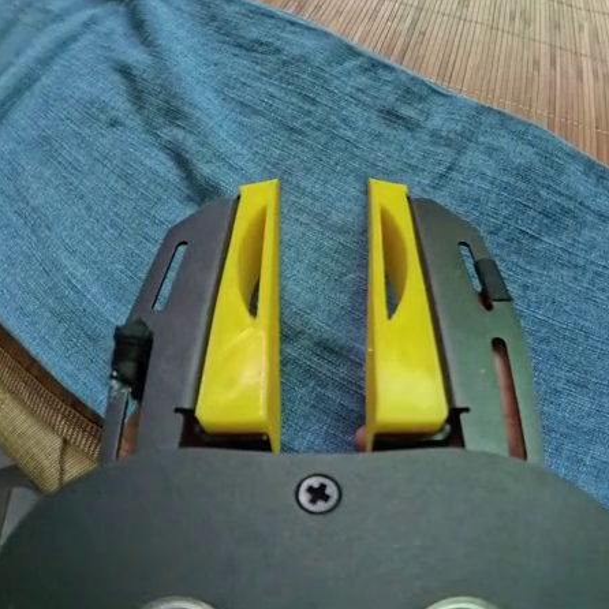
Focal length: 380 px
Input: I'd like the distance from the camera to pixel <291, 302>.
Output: 0.168 m, roughly.
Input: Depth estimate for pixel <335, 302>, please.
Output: That's 0.168 m.
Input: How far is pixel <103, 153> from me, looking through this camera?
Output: That's 0.195 m.
